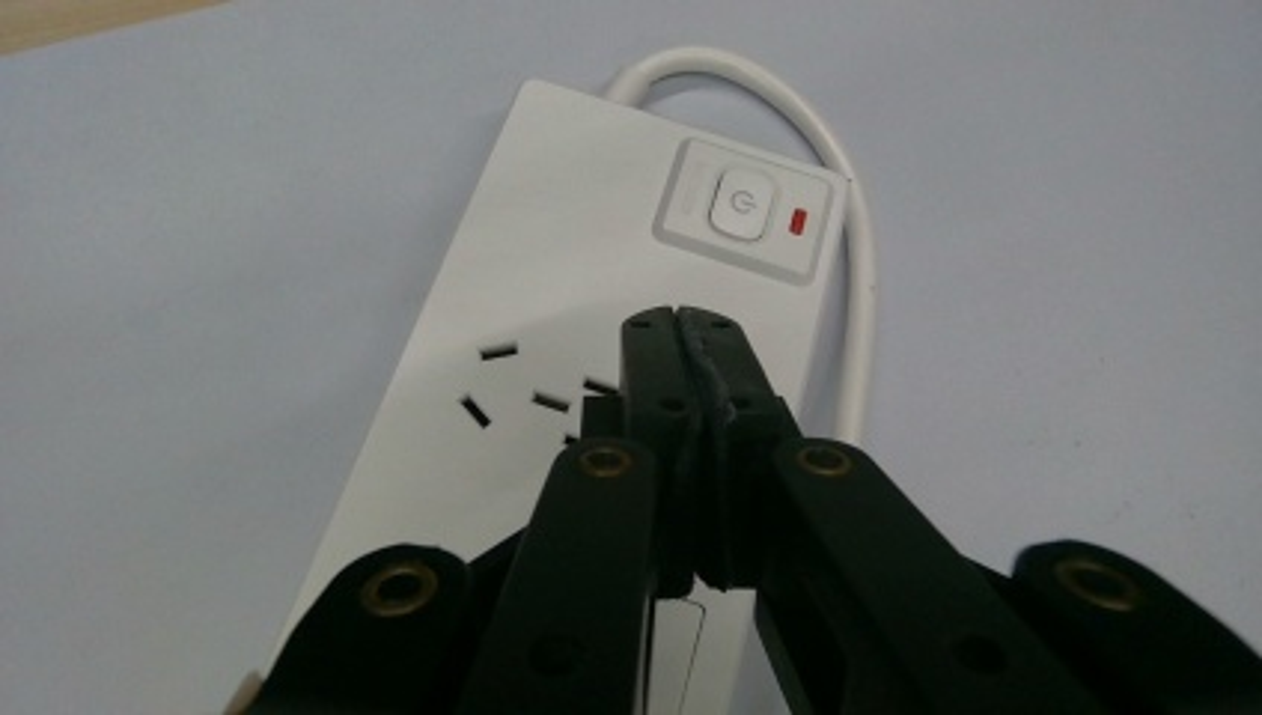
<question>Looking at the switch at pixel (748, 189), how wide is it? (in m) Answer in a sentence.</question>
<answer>The switch at pixel (748, 189) is approximately 0.013 m in width.</answer>
